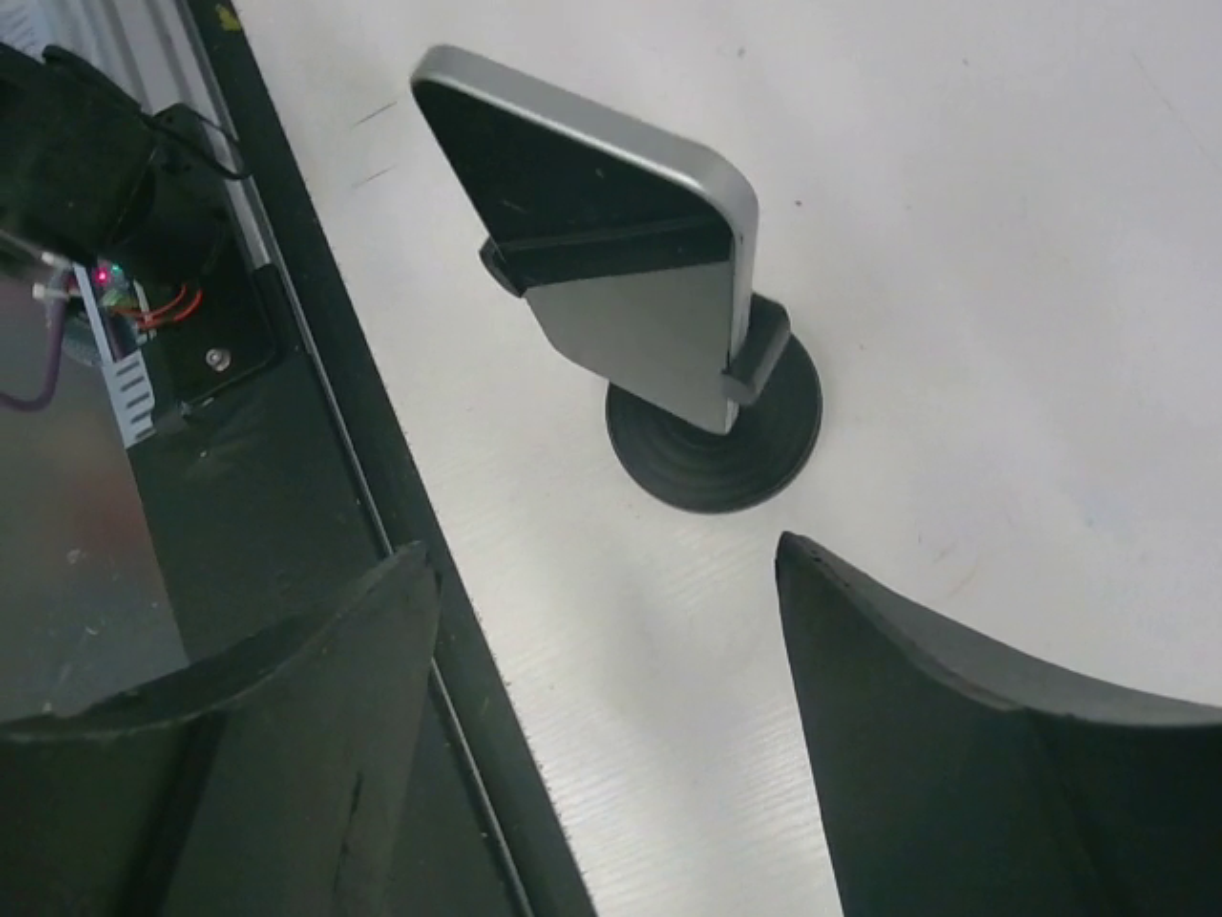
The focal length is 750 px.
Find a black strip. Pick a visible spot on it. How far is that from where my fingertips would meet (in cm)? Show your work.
Where the fingertips would meet: at (606, 556), depth ≈ 14.9 cm
Black strip: at (537, 841), depth ≈ 37.8 cm
Forward = object depth - fingertip depth = 37.8 - 14.9 = 22.9 cm
Right of the fingertips ≈ -3.7 cm
Down from the fingertips ≈ 17.2 cm
Straight-line distance = sqrt(forward^2 + right^2 + down^2) = sqrt(22.9^2 + (-3.7)^2 + 17.2^2) = 28.9 cm
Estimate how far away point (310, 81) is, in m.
0.482
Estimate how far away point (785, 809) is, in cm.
36.0
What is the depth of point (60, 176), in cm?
34.0
